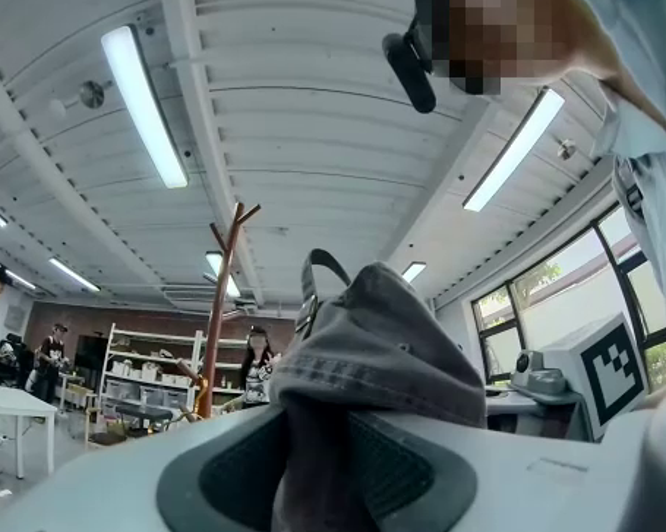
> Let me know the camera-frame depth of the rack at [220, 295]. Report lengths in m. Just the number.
0.55
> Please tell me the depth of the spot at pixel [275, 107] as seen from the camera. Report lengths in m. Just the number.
1.45
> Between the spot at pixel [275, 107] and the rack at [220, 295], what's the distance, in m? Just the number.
1.56
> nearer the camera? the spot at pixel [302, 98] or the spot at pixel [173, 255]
spot at pixel [302, 98]
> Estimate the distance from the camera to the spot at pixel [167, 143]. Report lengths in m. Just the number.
1.18
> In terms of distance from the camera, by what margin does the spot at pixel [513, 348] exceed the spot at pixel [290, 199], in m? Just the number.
0.88
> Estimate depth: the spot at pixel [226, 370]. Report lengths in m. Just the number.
3.42
